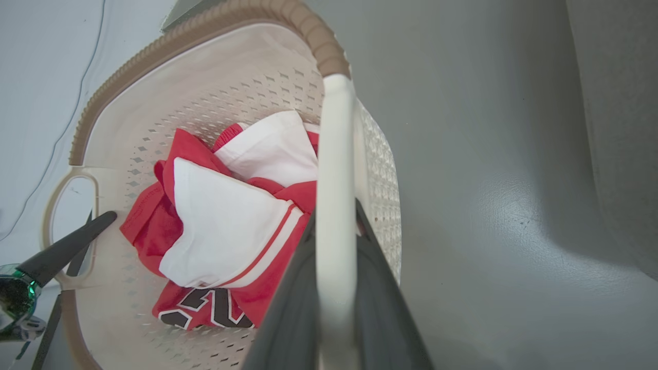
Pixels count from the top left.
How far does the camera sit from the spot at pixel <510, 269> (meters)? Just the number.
0.172

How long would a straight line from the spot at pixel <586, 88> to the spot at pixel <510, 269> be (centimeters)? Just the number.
13.1

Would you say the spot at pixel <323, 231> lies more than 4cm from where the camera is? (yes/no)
yes

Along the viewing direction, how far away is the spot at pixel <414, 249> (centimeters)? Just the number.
20.2

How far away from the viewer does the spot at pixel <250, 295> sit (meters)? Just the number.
0.210

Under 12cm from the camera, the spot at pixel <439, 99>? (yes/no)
no

